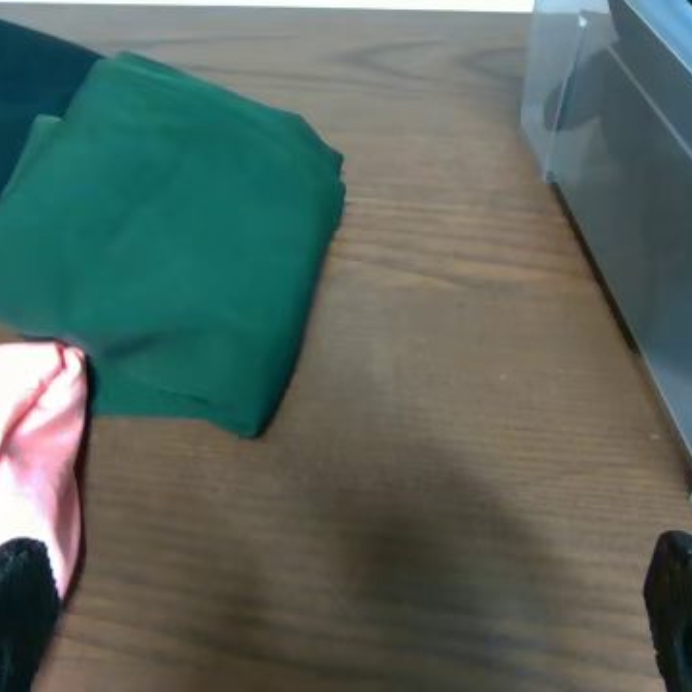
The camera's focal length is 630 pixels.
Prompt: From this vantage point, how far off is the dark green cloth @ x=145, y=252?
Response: 24 centimetres

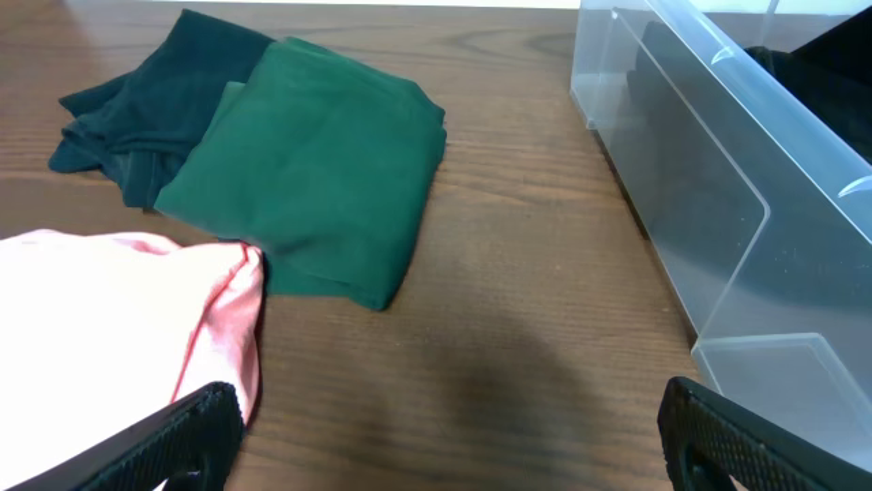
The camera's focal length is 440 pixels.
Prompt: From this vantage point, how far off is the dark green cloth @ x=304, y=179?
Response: 24 centimetres

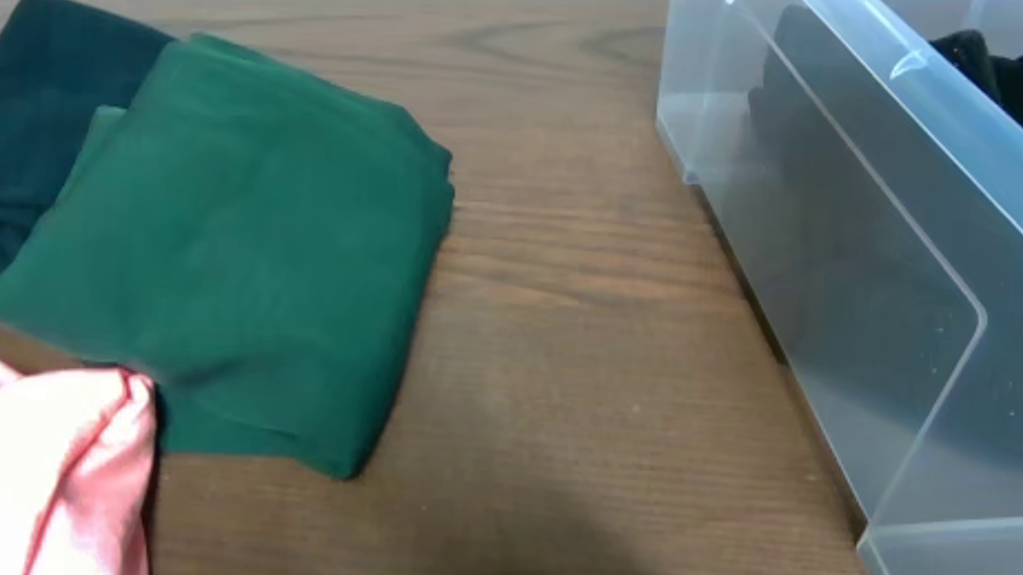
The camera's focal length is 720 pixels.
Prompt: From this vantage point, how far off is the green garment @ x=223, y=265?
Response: 24 centimetres

